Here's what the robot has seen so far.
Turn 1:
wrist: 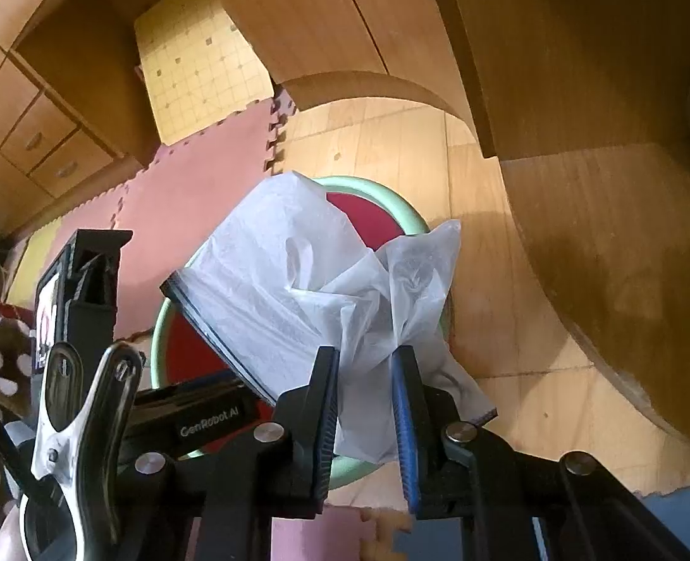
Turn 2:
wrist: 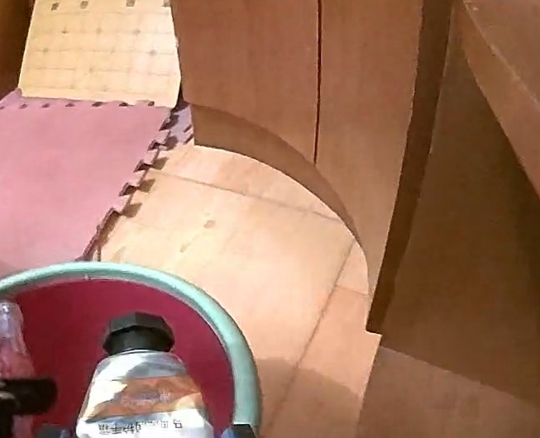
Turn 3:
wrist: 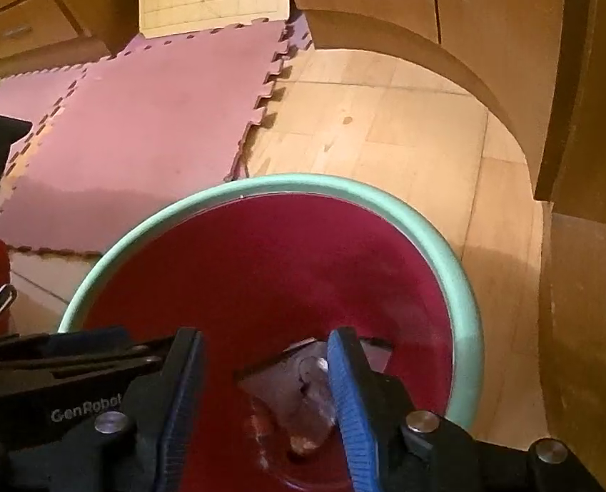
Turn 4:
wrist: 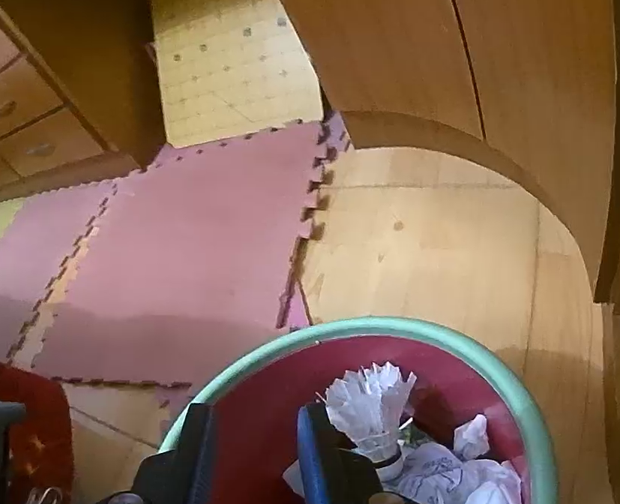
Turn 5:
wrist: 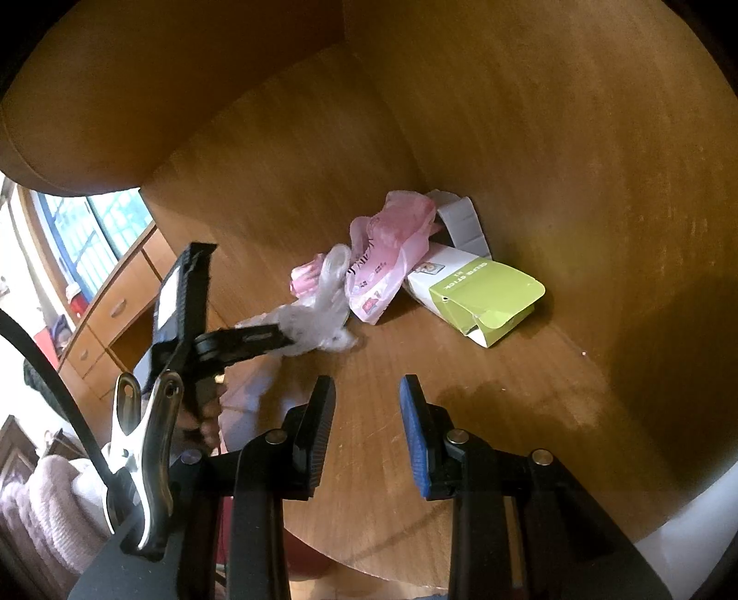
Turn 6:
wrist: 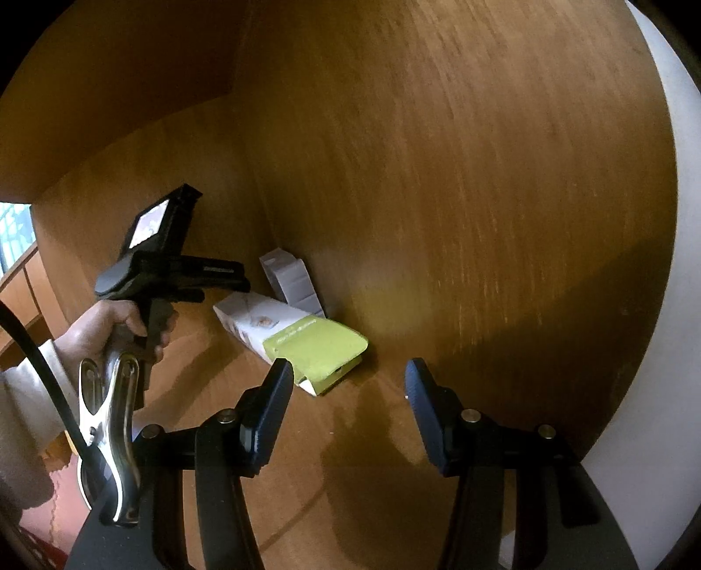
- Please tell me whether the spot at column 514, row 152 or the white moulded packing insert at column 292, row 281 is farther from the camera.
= white moulded packing insert at column 292, row 281
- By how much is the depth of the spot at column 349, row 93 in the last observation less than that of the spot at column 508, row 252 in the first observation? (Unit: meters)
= 0.397
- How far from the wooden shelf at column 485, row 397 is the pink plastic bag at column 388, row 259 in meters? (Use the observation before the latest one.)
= 0.150
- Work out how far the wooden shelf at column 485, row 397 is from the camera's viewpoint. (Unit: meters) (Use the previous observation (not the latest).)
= 0.161
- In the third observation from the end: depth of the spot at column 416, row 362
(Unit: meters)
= 0.302
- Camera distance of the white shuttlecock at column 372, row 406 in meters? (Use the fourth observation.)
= 0.311
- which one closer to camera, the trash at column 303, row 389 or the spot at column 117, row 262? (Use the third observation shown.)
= spot at column 117, row 262
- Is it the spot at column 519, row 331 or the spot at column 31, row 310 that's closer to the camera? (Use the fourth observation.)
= spot at column 519, row 331
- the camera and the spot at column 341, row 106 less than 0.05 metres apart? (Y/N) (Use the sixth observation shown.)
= N
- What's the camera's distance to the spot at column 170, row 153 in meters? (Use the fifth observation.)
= 0.293
